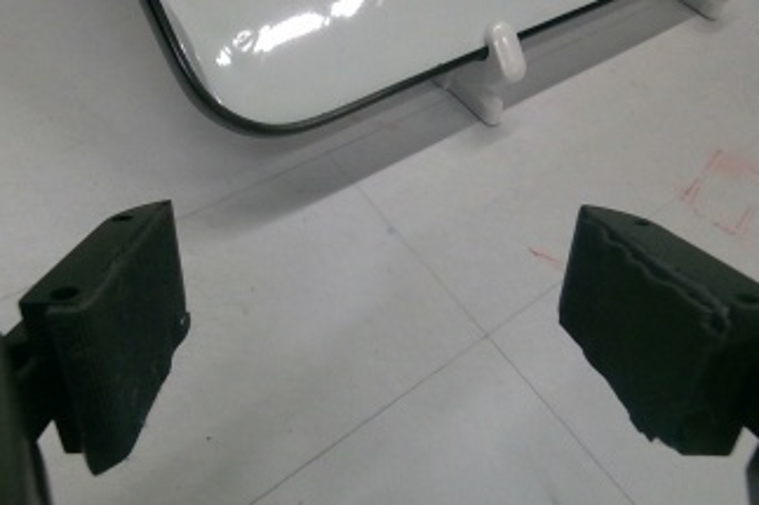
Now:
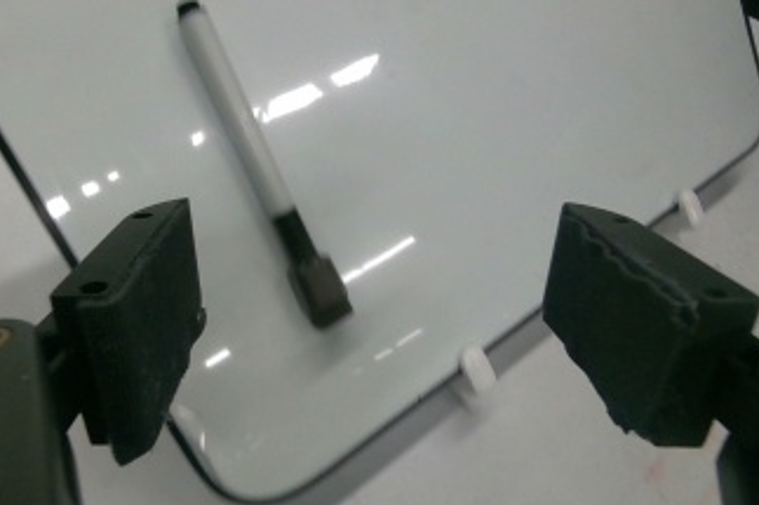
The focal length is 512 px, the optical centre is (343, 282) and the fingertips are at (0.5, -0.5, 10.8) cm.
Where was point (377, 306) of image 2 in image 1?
out of view
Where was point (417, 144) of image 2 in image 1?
out of view
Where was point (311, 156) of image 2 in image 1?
out of view
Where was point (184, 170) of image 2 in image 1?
out of view
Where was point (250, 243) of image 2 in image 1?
out of view
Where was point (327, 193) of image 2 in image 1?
out of view
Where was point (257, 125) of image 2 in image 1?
out of view
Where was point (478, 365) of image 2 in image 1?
[508, 44]
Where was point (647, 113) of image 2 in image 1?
out of view
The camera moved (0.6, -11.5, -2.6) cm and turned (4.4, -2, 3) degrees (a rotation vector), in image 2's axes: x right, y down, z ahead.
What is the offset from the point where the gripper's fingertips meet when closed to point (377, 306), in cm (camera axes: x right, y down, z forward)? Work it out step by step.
In image 1: out of view, so can't triangulate
Depth by eye ~ 20.4 cm
Right of the camera = (x - centre x) * depth / focal length = (377 - 343) * 20.4 / 512 = 1.4 cm
Down from the camera = (y - centre y) * depth / focal length = (306 - 282) * 20.4 / 512 = 1.0 cm
Offset = (right, down, depth) - fingertips = (1.4, 1.0, 20.4) - (0.5, -0.5, 10.8) = (0.9, 1.5, 9.6) cm
Between the fingers? no
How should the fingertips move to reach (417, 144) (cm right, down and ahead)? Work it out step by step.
In image 1: out of view, so can't triangulate
Depth by eye ~ 21.2 cm
Right of the camera = (x - centre x) * depth / focal length = (417 - 343) * 21.2 / 512 = 3.1 cm
Down from the camera = (y - centre y) * depth / focal length = (144 - 282) * 21.2 / 512 = -5.7 cm
Offset = (right, down, depth) - fingertips = (3.1, -5.7, 21.2) - (0.5, -0.5, 10.8) = (2.6, -5.2, 10.4) cm
Between the fingers? no
